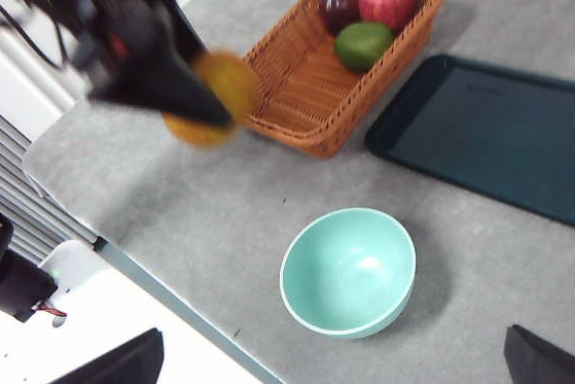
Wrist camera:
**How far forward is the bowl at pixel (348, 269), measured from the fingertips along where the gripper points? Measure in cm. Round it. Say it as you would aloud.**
thirty centimetres

